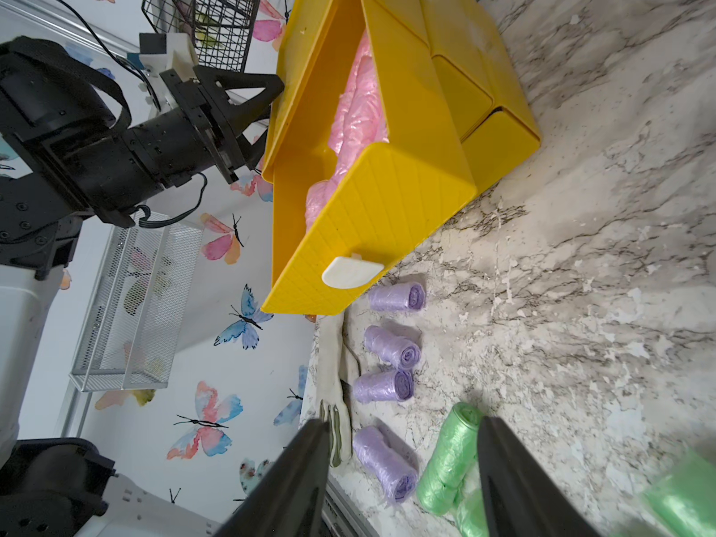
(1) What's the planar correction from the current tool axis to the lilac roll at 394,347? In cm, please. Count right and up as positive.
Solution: (-0.3, -17.5)
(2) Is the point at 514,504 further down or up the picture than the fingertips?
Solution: down
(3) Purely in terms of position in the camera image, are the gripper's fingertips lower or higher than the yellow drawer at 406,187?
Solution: lower
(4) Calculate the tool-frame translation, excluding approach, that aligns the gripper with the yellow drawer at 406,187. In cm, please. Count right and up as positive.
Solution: (0.4, 5.4)
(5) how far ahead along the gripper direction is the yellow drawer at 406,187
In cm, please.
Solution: 8.9
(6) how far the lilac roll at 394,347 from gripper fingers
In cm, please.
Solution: 30.0
